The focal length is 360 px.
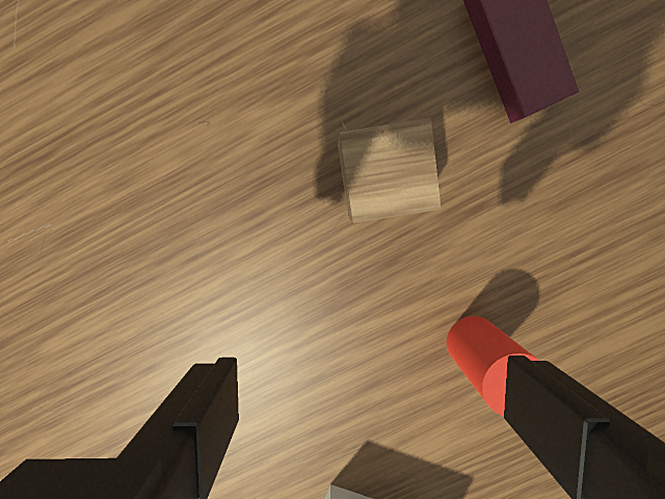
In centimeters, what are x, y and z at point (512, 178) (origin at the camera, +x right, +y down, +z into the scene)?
(10.0, -3.9, 19.8)

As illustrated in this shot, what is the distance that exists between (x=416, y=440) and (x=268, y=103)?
8.48 inches

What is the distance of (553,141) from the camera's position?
196 millimetres

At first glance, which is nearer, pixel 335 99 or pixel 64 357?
pixel 335 99

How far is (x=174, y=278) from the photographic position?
0.205 m

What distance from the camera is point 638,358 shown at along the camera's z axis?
0.704ft

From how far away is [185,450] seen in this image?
0.068 metres

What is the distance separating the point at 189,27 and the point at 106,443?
0.245 metres

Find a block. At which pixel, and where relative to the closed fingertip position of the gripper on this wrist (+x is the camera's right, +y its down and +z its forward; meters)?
(389,171), offset (0.013, -0.076, 0.052)

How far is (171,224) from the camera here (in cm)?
20.1

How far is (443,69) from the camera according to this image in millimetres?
190

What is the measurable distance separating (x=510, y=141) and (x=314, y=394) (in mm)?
183

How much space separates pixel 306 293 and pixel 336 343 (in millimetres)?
35

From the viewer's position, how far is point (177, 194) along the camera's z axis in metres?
0.198

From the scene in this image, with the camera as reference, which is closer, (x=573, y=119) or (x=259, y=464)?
(x=573, y=119)

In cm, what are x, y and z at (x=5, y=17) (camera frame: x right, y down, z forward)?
(-16.8, -11.9, 18.5)

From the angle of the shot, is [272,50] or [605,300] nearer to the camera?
[272,50]

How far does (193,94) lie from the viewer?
19.1cm

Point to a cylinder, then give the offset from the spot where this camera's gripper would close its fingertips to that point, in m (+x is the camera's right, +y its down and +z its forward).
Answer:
(484,357), offset (0.060, 0.009, 0.062)
